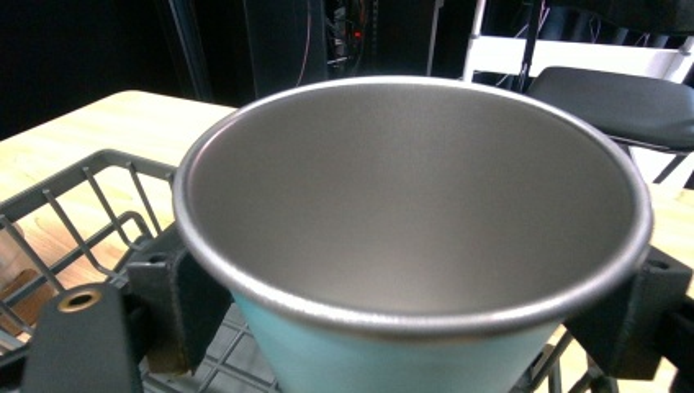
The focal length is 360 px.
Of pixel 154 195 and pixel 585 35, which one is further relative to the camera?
pixel 585 35

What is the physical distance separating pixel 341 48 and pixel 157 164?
2023 mm

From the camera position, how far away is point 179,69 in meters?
1.336

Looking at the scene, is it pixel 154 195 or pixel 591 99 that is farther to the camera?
pixel 591 99

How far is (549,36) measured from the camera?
5.526ft

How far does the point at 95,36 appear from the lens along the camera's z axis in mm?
1111

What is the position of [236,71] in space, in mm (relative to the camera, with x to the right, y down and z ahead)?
(-410, -466, 1325)

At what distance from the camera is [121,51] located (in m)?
1.193

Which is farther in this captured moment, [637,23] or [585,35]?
[585,35]

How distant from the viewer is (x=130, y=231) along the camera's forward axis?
0.287 m

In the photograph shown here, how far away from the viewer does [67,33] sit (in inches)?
40.94

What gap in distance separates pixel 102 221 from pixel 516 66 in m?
1.719

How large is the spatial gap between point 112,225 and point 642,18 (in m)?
0.956

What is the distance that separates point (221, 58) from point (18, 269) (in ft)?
4.207

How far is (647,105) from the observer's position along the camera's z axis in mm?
837

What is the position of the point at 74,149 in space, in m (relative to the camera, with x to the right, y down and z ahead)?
(-0.304, -0.052, 0.394)

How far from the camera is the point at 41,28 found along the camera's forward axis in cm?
98.3
